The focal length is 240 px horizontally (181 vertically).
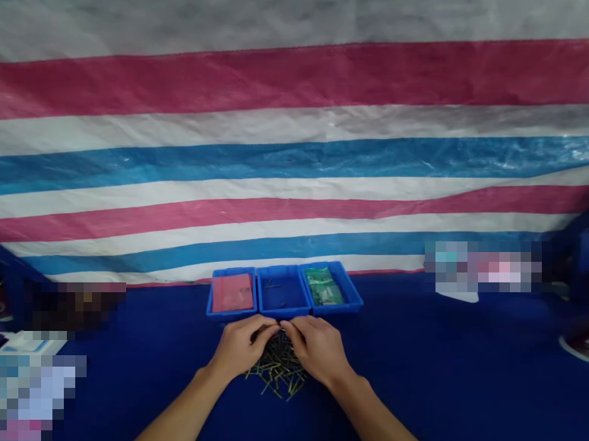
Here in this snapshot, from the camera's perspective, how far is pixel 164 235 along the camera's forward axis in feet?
1.514

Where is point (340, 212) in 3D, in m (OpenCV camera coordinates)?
(0.090, -0.019, 0.492)

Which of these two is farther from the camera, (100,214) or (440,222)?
(440,222)

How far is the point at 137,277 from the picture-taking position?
1.682 ft

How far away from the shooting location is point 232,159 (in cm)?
39.1

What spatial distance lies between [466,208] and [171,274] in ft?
2.131

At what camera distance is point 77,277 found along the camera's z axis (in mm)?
474

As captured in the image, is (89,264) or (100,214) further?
(89,264)

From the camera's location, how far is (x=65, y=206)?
386mm

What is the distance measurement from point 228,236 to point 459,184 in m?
0.434

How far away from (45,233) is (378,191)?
2.070 feet

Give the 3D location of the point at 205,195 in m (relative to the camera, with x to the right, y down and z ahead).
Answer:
(-0.171, -0.064, 0.442)

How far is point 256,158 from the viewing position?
1.287 feet

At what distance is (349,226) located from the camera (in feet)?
1.725

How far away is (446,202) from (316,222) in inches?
9.82

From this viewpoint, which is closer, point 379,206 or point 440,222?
point 379,206

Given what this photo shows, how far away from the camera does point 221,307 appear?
43.2cm

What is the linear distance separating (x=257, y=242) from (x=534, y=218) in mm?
549

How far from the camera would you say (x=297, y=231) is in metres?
0.517

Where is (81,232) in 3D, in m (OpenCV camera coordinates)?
(-0.415, 0.030, 0.417)

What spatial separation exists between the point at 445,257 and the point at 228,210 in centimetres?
44.8
